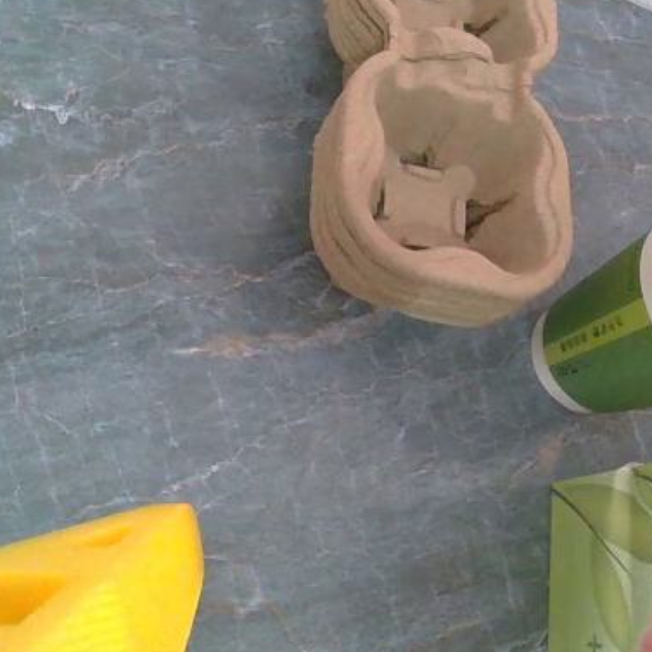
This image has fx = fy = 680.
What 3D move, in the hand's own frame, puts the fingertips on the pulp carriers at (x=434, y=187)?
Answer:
right: 0.4 cm, down: 2.6 cm and forward: 23.7 cm
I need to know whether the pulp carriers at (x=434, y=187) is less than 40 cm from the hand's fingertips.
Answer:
yep
